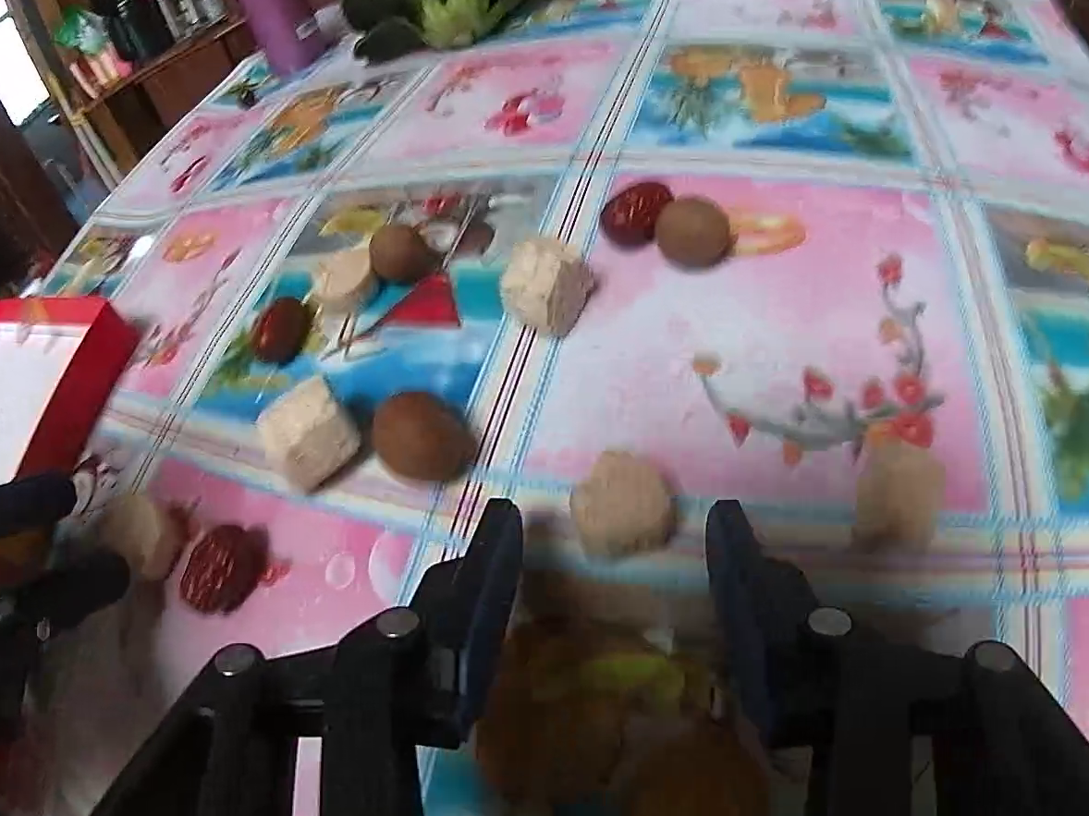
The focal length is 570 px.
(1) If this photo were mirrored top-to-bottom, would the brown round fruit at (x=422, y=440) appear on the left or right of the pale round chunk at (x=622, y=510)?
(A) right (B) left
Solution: (B) left
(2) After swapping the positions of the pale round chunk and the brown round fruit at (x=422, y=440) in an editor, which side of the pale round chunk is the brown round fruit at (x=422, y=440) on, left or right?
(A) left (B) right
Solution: (B) right
